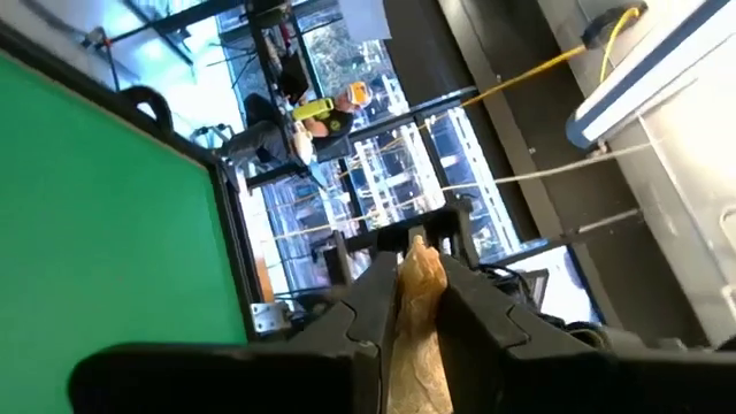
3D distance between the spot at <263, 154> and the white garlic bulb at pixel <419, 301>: 2.4 m
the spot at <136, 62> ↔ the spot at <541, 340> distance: 2.6 m
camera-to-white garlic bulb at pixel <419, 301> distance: 0.1 m
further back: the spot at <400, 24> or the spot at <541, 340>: the spot at <400, 24>
